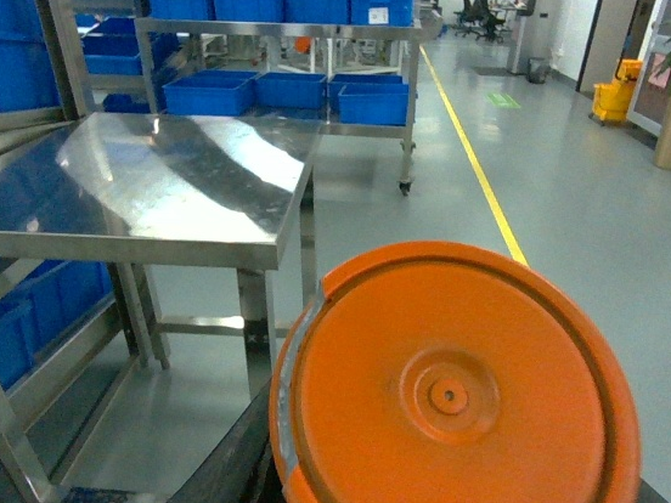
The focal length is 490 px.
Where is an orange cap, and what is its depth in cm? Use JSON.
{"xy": [454, 412], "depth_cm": 6.6}
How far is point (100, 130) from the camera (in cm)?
102.7
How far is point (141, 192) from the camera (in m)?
0.751
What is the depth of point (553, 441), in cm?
6.4
